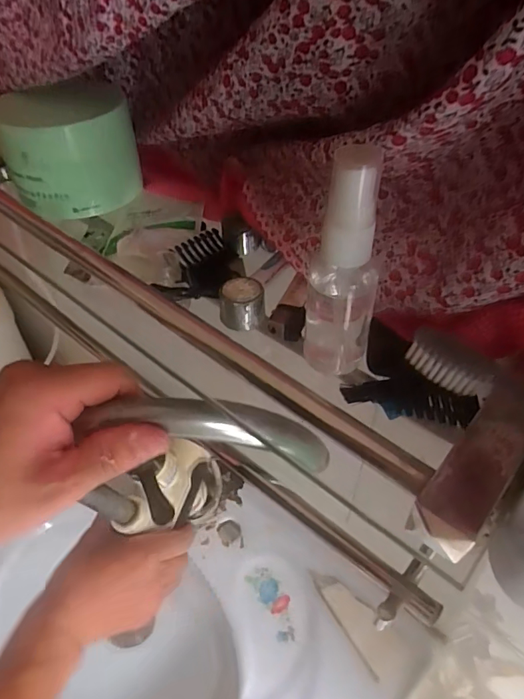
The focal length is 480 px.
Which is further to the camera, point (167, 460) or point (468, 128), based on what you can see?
point (167, 460)

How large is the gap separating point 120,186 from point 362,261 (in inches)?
8.61

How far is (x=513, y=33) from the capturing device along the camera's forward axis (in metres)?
0.132

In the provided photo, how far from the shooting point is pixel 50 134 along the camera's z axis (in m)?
0.294

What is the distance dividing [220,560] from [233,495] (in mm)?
80

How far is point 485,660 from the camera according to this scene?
3.643ft

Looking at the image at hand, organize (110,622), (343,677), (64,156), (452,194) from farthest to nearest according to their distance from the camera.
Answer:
1. (343,677)
2. (110,622)
3. (64,156)
4. (452,194)

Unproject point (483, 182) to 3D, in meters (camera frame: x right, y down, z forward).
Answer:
(0.088, -0.066, 0.189)

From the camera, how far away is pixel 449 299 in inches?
7.49

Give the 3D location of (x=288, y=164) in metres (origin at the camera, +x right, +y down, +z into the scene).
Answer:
(0.014, -0.097, 0.253)

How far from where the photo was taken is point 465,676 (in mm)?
1084

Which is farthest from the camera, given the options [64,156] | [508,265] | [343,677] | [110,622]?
[343,677]

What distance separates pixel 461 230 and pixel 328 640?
0.458m

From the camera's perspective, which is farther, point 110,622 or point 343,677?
point 343,677

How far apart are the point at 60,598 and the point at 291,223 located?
35.5 cm

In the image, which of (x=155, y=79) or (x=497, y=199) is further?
(x=155, y=79)

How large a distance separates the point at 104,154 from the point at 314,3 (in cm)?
18.8

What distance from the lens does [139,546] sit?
0.434 m

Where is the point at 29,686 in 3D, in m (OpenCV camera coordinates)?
(-0.164, 0.237, 0.338)

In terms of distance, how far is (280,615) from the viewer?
1.686ft

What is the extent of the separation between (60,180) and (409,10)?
0.236 meters

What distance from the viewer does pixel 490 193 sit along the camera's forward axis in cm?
18.5

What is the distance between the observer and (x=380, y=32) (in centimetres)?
17.6
